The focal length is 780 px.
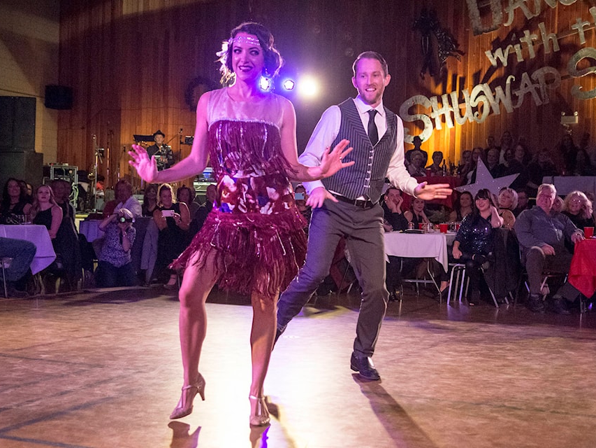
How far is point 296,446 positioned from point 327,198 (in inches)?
53.0

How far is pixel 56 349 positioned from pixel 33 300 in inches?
101

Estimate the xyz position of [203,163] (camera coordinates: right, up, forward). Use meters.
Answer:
(-0.36, 0.23, 2.97)

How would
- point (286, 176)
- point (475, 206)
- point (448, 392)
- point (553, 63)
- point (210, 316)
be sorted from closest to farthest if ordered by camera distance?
point (286, 176)
point (448, 392)
point (210, 316)
point (475, 206)
point (553, 63)

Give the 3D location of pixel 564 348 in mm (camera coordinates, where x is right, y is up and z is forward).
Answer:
(1673, -779, 4872)

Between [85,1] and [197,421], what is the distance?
15.8 m

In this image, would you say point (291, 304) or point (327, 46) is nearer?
point (291, 304)

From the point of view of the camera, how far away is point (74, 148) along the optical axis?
17033mm

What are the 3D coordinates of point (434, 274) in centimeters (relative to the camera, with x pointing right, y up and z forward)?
(154, -57, 879)

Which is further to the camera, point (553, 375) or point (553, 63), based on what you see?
point (553, 63)

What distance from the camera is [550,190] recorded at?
717 cm

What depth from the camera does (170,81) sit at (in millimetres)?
15948

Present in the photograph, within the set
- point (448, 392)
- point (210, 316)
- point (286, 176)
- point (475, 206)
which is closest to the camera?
point (286, 176)

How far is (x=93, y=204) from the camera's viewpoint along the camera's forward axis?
1535 centimetres

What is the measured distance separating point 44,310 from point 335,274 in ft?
9.67

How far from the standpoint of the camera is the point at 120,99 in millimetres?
16275

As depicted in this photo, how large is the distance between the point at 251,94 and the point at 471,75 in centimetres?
1147

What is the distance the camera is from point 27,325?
5.41 m

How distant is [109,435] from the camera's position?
274cm

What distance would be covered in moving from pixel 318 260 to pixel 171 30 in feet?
43.7

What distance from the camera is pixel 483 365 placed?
4.21m

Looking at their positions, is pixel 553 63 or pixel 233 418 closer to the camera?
pixel 233 418

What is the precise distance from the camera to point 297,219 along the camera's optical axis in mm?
2965
